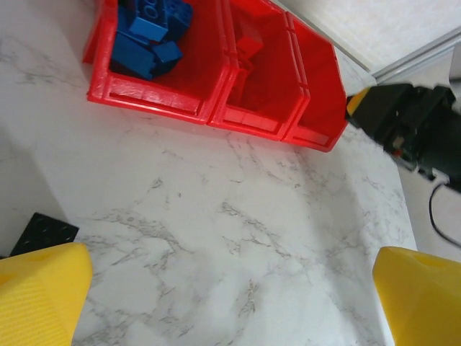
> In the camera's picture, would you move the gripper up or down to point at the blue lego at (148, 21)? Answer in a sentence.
As shown by the wrist cam, the gripper reaches the blue lego at (148, 21) in aim by moving up.
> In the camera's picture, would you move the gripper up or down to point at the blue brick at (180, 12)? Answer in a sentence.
As shown by the wrist cam, the gripper reaches the blue brick at (180, 12) in aim by moving up.
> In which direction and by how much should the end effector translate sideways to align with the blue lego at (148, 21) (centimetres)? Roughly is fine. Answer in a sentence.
The side offset from the fingertips to the blue lego at (148, 21) works out to 8 centimeters to the left.
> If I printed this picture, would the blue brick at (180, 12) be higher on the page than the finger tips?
Yes.
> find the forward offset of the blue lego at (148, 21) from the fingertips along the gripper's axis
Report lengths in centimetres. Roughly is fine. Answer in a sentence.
Measured along the approach axis, the fingertips are short of the blue lego at (148, 21) by 22 centimeters.
